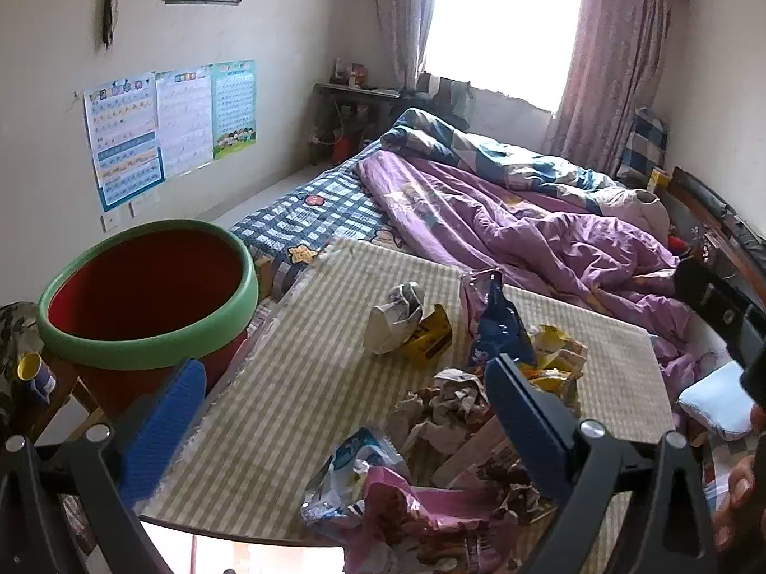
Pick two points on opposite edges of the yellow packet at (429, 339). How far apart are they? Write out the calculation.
Actual size ≈ 5.5 cm
Edges: (411, 361), (447, 318)
Apparent size = √((447 - 411)² + (361 - 318)²) = 56 px
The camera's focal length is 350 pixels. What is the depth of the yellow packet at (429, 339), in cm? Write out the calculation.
Depth = focal length · actual size / apparent size = 350 · 5.5 / 56 = 34.4 cm
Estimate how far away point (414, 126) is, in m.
1.864
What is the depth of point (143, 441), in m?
0.063
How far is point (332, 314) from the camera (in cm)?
37.6
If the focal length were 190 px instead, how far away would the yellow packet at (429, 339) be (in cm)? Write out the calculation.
Depth = focal length · actual size / apparent size = 190 · 5.5 / 56 = 18.7 cm
